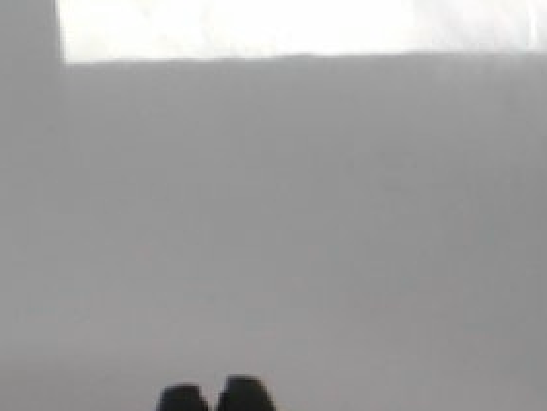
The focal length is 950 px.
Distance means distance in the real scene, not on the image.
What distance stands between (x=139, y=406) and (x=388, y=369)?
5.9cm

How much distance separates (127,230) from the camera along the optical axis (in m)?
0.23

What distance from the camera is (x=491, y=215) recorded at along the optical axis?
24.1 cm

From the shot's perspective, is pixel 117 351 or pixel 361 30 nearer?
pixel 117 351

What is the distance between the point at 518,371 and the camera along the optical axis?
0.23m

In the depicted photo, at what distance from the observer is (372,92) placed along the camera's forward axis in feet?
0.81

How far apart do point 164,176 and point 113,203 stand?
0.047ft

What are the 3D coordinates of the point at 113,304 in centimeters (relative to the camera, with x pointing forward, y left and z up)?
(22.8, 3.8, -2.4)

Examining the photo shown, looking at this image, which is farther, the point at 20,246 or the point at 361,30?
the point at 361,30

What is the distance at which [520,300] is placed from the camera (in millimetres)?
234

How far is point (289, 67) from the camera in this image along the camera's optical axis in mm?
248

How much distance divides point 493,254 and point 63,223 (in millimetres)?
106

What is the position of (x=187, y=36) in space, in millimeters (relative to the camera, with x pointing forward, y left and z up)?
(250, 23, 45)

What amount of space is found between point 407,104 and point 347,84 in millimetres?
16

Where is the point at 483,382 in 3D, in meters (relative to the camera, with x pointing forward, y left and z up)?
(0.227, -0.049, -0.041)

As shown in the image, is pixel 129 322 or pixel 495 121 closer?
pixel 129 322

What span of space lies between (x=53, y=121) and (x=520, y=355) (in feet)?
0.42

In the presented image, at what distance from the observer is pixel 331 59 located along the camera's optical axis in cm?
25.0

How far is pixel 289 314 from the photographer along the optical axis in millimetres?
229

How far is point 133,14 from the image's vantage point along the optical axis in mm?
251

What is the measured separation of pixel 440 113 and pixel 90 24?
9.4 cm
